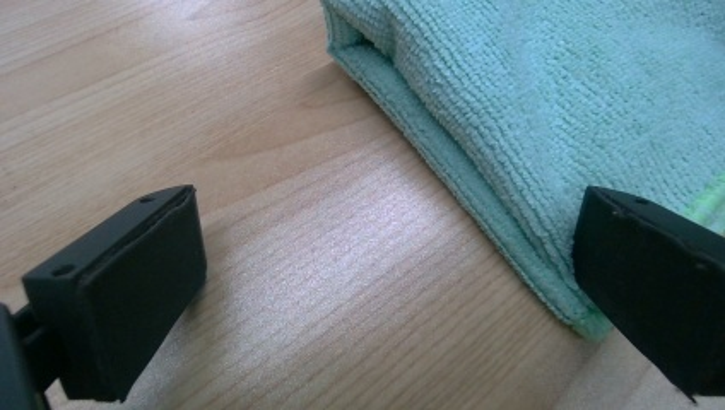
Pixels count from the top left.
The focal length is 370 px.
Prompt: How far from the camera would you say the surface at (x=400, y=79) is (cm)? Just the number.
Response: 9.8

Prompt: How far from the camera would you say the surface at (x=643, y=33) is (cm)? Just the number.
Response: 10.5

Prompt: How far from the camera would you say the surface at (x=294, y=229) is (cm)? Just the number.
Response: 9.9

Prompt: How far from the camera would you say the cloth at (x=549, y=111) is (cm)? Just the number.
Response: 9.1

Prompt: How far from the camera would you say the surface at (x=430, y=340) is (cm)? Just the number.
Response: 9.0

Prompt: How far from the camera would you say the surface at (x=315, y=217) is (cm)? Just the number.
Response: 10.1

